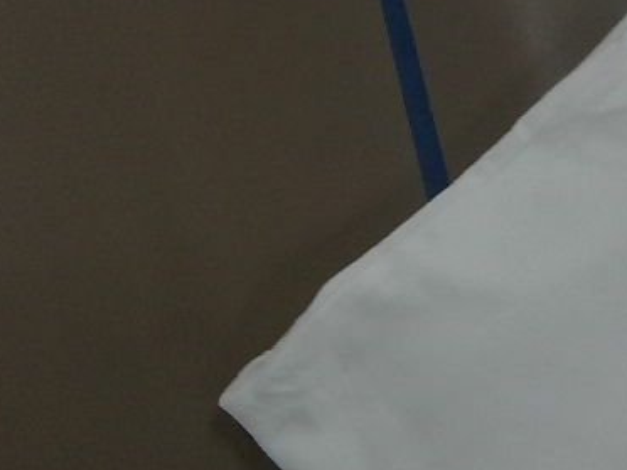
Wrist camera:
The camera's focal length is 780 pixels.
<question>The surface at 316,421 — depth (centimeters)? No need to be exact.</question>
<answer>Around 29 centimeters.</answer>
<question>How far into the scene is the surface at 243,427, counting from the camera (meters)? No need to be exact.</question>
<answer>Maybe 0.29 meters.</answer>
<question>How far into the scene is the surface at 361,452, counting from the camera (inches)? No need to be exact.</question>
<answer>The camera is 11 inches from the surface at 361,452.</answer>
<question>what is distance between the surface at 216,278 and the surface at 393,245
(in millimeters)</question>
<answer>Approximately 71 millimeters.</answer>
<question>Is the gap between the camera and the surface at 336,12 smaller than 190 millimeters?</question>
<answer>no</answer>
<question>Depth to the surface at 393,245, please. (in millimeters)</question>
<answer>Estimated at 295 millimeters.</answer>
